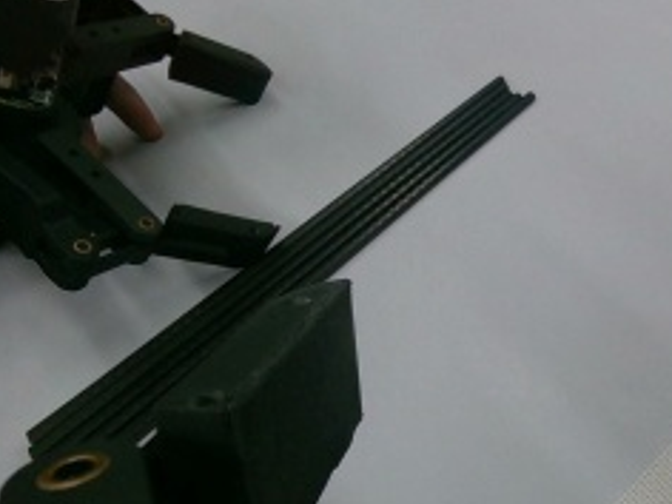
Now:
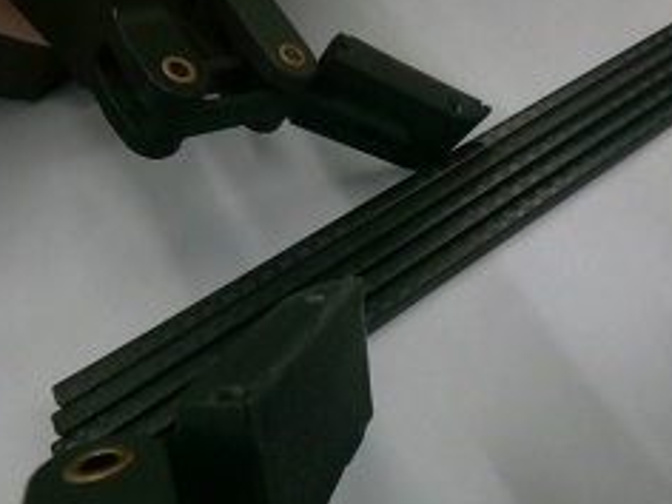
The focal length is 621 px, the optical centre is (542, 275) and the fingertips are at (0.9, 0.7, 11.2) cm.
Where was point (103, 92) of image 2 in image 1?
[41, 260]
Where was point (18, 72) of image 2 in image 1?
out of view
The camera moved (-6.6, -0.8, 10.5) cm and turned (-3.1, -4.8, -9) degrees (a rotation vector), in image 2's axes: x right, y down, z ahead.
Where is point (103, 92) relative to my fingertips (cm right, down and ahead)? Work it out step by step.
Match in image 1: (41, 260)
Lens distortion: small
Corrected for the turn = (41, 260) rotated by (3.1, 4.8, 9) degrees = (129, 158)
Shift in y = 158 - 92 = 66 px
Pixels from centre = 158 - 275 = -117 px
Depth = (focal length · move down - pixels from centre · move ahead) / shift = (621 · (-0.8) - (-117) · 10.5) / 66 = (-496.8 - (-1228.5)) / 66 = 731.7 / 66 = 11.1 cm
Right of the camera = (x - centre x) · depth / focal length = (103 - 542) · 11.1 / 621 = -7.8 cm
Down from the camera = (y - centre y) · depth / focal length = (92 - 275) · 11.1 / 621 = -3.3 cm
Offset = (right, down, depth) - fingertips = (-7.8, -3.3, 11.1) - (0.9, 0.7, 11.2) = (-8.7, -4.0, -0.1) cm
Between the fingers? no
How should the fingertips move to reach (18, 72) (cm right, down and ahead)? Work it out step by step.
Match in image 1: out of view, so can't triangulate
Estimated depth ≈ 17.2 cm
Right of the camera ≈ -14.7 cm
Down from the camera ≈ -5.7 cm
Offset = (right, down, depth) - fingertips = (-14.7, -5.7, 17.2) - (0.9, 0.7, 11.2) = (-15.6, -6.4, 6.0) cm
Between the fingers? no
